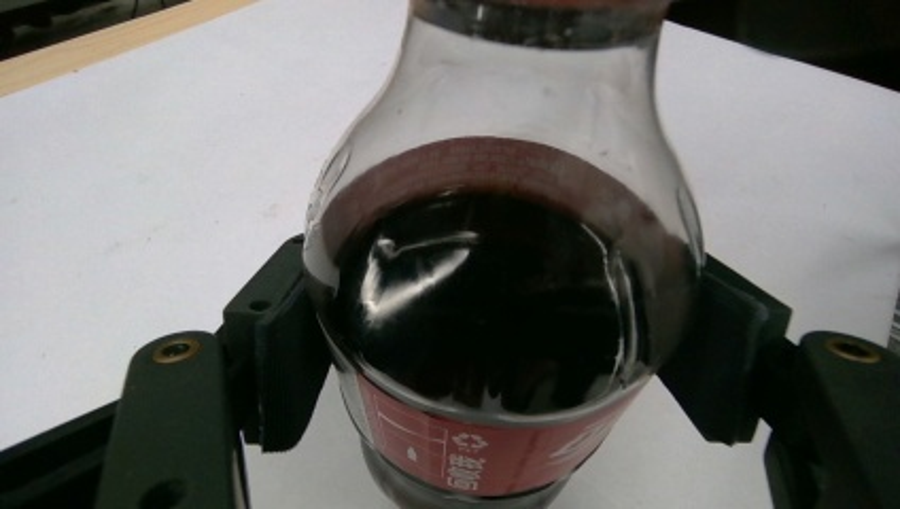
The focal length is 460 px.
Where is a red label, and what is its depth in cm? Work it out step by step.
Pixel: (478, 461)
Edge pixels: (371, 433), (598, 445)
Span in pixels = sqrt((598 - 371)^2 + (445 - 433)^2) = 227 px
Physical span ≈ 4.3 cm
Depth = focal length * physical span / span in pixels = 460 * 4.3 / 227 = 8.7 cm
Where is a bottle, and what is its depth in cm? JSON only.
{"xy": [504, 249], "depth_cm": 6.8}
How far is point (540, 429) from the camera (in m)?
0.07
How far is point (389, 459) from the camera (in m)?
0.09
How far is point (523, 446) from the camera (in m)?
0.08
